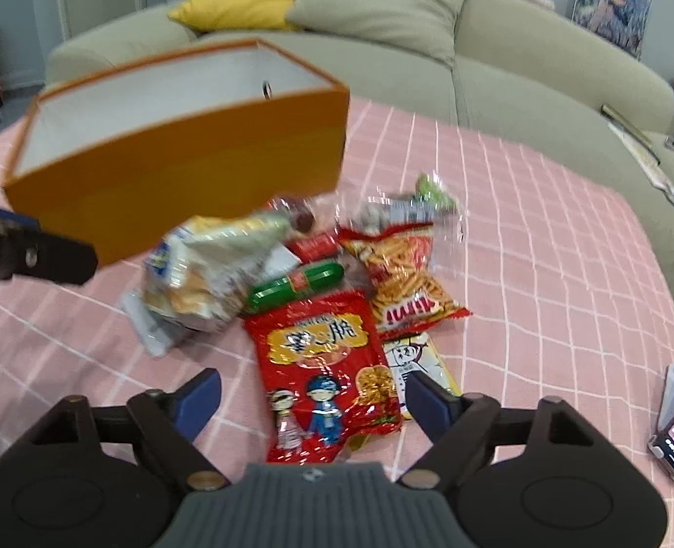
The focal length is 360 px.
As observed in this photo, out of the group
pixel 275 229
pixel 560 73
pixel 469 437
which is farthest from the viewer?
pixel 560 73

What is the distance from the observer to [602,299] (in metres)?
0.326

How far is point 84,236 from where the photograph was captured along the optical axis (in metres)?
0.242

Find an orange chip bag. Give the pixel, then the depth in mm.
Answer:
(397, 272), 248 mm

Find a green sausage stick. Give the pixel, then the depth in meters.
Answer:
(295, 284), 0.267 meters

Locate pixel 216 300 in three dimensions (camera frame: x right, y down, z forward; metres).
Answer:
(-0.074, 0.016, 0.215)

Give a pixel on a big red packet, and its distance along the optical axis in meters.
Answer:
(319, 370), 0.213 meters

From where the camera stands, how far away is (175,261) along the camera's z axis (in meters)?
0.196

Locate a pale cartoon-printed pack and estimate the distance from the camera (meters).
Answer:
(412, 360), 0.239 meters

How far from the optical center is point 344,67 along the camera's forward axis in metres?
0.663

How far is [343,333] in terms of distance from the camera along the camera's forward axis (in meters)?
0.232

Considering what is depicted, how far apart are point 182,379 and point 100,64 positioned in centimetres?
83.4

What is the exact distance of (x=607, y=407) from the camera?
0.242 metres

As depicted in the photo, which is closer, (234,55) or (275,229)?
(275,229)

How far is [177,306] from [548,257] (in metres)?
0.365

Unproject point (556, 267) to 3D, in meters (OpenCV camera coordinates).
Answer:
(0.241, -0.009, 0.347)

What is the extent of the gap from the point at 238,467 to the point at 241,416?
1.36 inches

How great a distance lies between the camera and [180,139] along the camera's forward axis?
24.0 centimetres

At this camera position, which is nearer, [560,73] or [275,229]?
[275,229]

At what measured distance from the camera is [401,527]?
0.142ft

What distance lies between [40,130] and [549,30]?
137.1 centimetres
